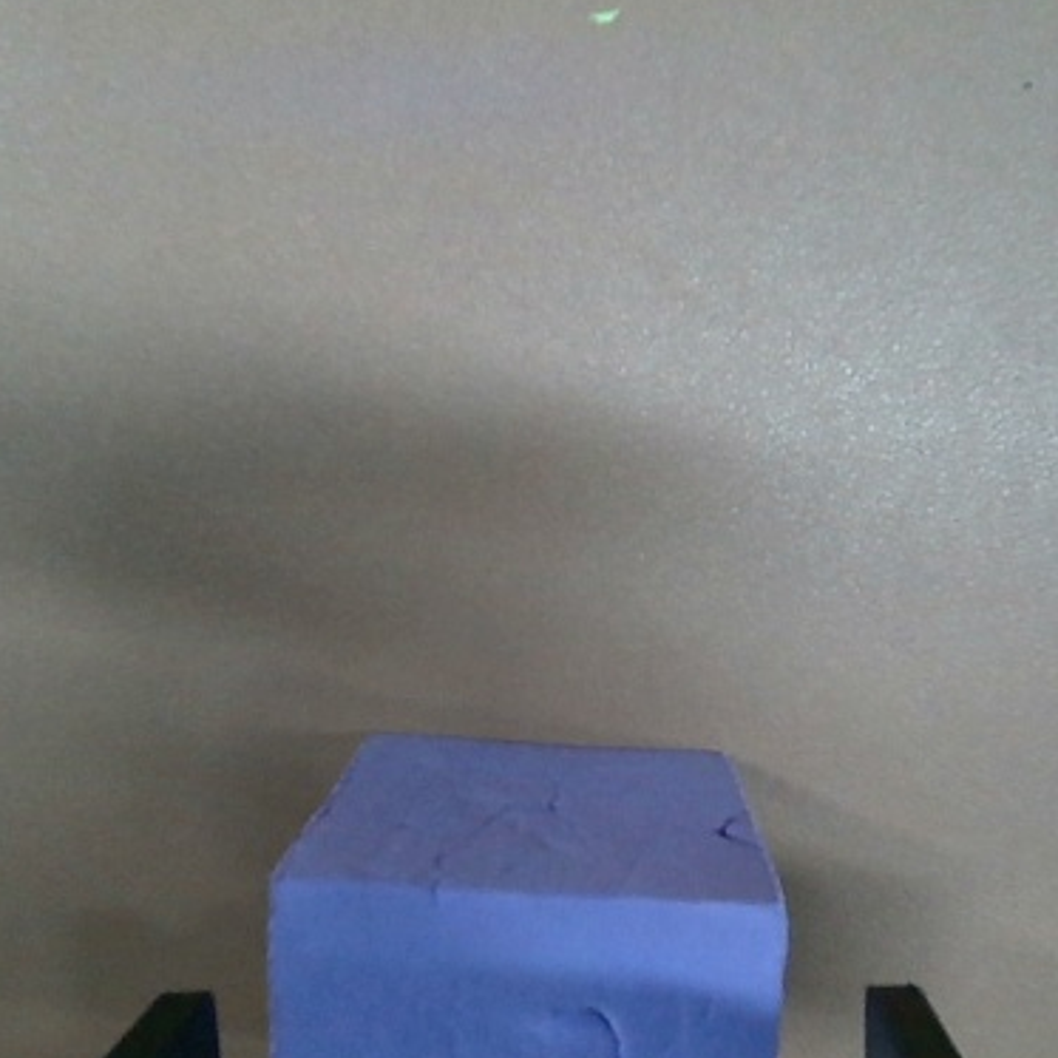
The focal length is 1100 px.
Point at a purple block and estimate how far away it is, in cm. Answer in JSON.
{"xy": [531, 937], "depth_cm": 12.1}
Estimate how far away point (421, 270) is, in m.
0.165
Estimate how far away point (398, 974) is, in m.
0.121
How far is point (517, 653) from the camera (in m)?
0.175
